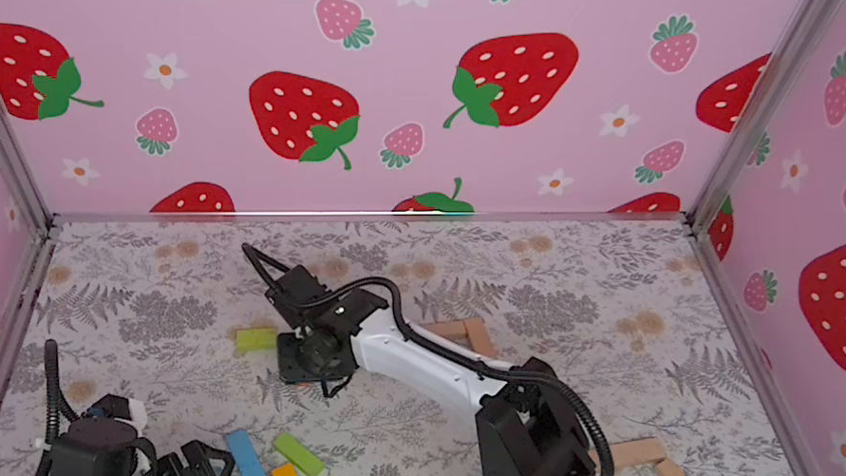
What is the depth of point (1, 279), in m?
1.19
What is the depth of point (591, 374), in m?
1.03
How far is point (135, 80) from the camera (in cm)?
106.1
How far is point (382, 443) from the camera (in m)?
0.96
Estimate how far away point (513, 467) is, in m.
0.62
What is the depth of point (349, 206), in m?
1.25
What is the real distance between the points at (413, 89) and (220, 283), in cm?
43.8
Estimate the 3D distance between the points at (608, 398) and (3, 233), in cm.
100.4
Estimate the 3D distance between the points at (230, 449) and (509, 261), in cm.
56.0
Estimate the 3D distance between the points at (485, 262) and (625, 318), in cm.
23.7
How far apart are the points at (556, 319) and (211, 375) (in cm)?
54.6
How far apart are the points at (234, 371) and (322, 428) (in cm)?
16.3
